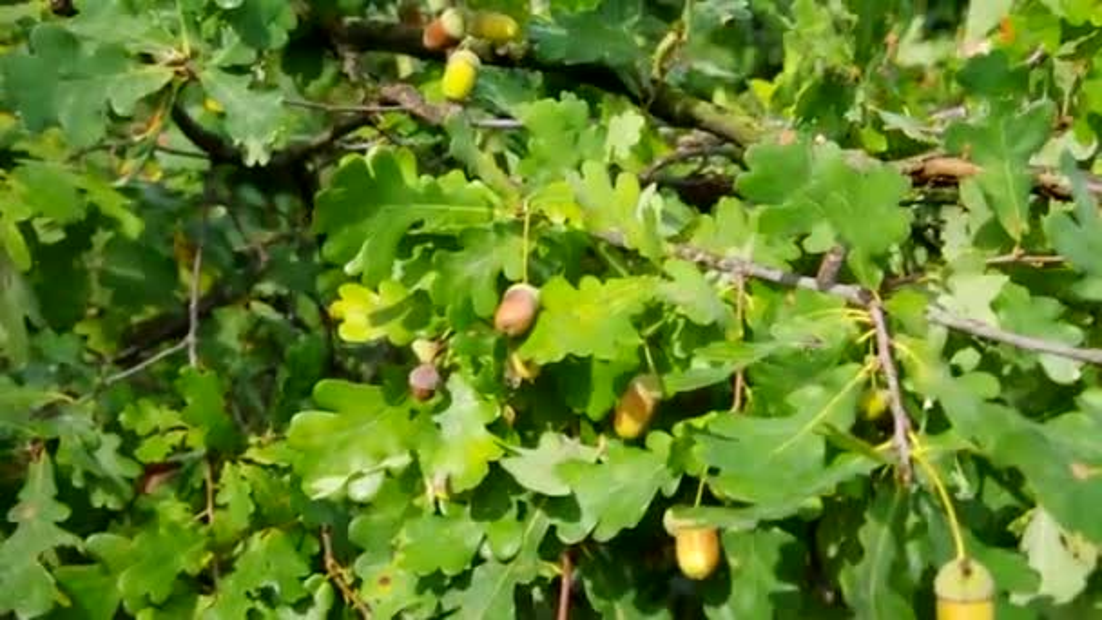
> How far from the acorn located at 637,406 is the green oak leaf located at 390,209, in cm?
12.2 centimetres
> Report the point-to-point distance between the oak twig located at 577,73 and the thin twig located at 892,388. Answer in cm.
41.7 centimetres
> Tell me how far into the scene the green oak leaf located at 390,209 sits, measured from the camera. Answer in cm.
111.2 centimetres
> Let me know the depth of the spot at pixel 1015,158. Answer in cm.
110.5 centimetres
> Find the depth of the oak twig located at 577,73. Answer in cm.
138.2 centimetres
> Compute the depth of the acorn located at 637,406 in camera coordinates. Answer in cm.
109.3 centimetres
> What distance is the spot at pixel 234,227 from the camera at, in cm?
180.8 centimetres
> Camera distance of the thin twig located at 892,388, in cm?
100.4 centimetres
